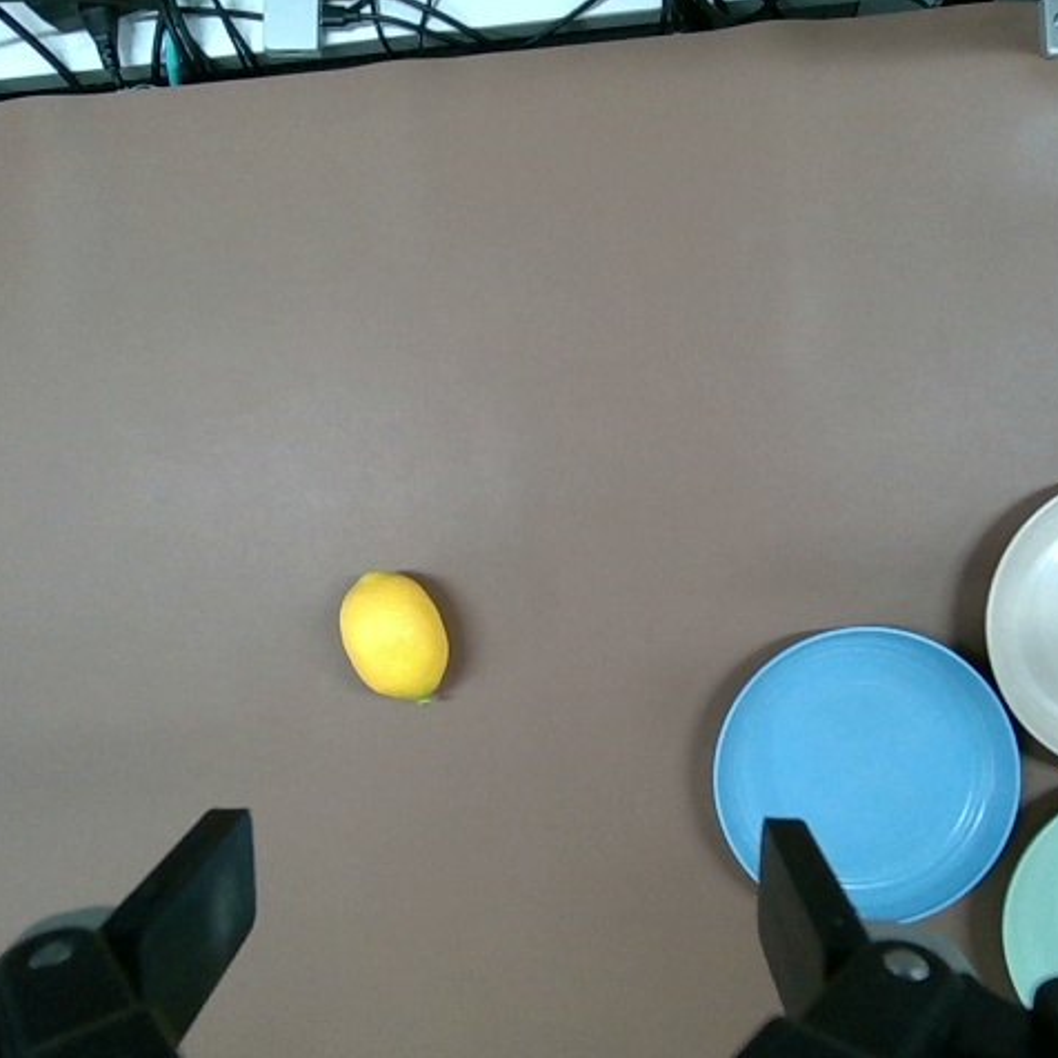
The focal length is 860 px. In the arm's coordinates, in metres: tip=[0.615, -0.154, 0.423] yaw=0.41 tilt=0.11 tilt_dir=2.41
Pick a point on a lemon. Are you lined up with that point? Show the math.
Lemon: at (390, 623)
Going straight down, the gripper lands at: (579, 633)
Error right in the picture ~ -0.115 m
Error up in the picture ~ 0.013 m
Picture right, in the arm's axes = (cos(yaw), sin(yaw)) = (cos(0.41), sin(0.41)) = (0.917, 0.399)
Picture up, in the arm's axes = (-sin(yaw), cos(yaw)) = (-0.399, 0.917)
Move = error right * picture right + error up * picture up = -0.115 * (0.917, 0.399) + 0.013 * (-0.399, 0.917) = (-0.111, -0.034) m
New position = tip + move = (0.615, -0.154) + (-0.111, -0.034) = (0.504, -0.188) m
Distance to move = sqrt((-0.111)**2 + (-0.034)**2) = 0.116 m
Lined up (within 0.02 m)? 0.116 >= 0.02, so no
